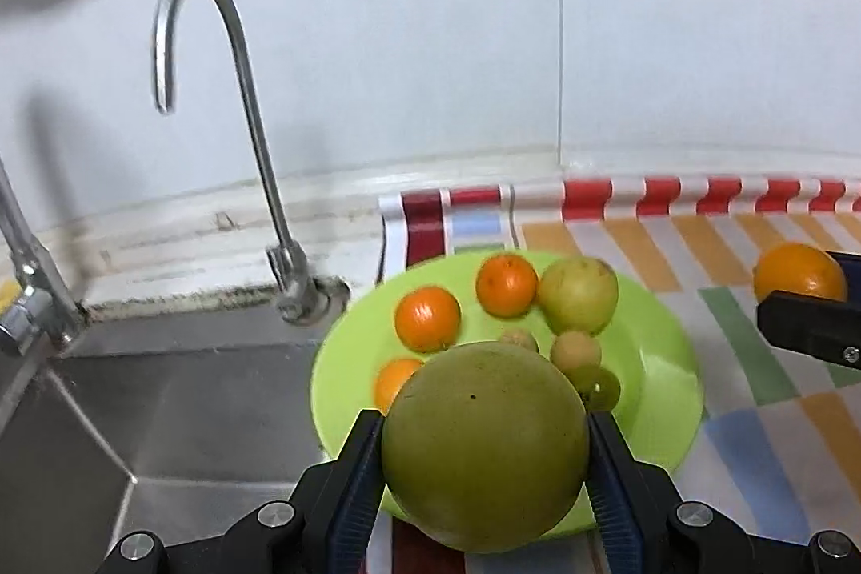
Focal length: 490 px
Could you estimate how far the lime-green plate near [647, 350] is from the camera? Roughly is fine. 28 cm.
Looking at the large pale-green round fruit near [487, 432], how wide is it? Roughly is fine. It's about 5 cm across.
